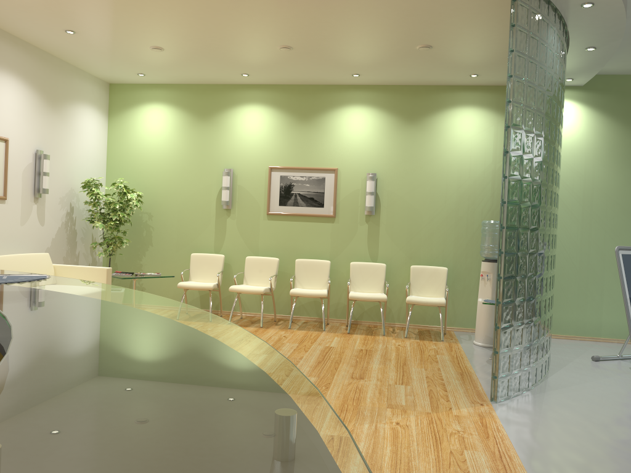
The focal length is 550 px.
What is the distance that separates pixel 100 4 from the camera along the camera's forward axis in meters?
5.18

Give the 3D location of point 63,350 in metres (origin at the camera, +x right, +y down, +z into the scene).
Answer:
(-0.38, 0.17, 0.82)

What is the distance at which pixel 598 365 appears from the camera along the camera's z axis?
19.1 feet

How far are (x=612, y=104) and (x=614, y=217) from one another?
4.83ft

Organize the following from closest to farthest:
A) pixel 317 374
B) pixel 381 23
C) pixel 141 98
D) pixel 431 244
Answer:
pixel 317 374 < pixel 381 23 < pixel 431 244 < pixel 141 98

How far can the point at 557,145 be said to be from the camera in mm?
5141

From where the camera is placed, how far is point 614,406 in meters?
4.40

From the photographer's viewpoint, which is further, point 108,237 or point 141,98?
point 141,98

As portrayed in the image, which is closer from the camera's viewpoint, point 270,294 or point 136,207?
point 270,294

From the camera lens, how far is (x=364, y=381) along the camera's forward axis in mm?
4799

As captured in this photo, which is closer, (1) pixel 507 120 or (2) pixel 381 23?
(1) pixel 507 120

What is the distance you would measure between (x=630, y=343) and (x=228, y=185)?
5785 mm

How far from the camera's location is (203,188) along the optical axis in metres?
8.01

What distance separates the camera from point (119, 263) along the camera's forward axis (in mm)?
8226

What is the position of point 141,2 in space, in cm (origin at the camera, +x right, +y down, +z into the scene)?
(-162, -218, 509)

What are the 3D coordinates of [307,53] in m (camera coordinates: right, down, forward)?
(-0.10, -2.13, 6.35)

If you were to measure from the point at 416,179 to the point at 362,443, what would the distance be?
187 inches

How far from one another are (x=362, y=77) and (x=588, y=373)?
4.46 meters

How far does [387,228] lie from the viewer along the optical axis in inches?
299

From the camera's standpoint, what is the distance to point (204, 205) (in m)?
8.00

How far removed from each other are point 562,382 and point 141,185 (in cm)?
616

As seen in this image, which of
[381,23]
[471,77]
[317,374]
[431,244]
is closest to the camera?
[317,374]

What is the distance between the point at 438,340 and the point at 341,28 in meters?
3.82
